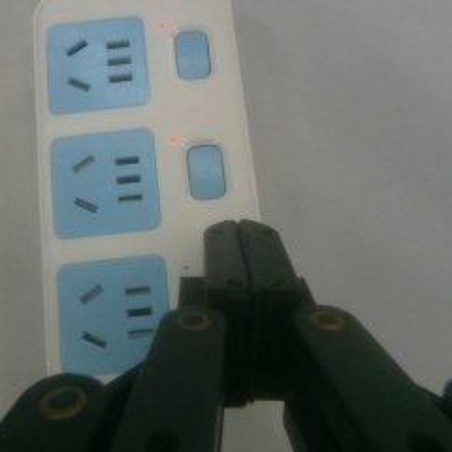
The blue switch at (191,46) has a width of 10 mm.
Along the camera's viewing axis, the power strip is 132 mm out.
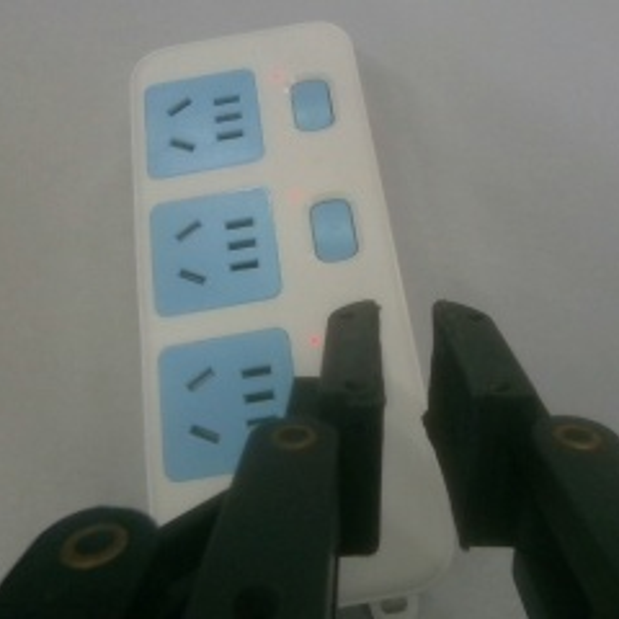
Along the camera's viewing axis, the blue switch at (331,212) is 154 mm out.
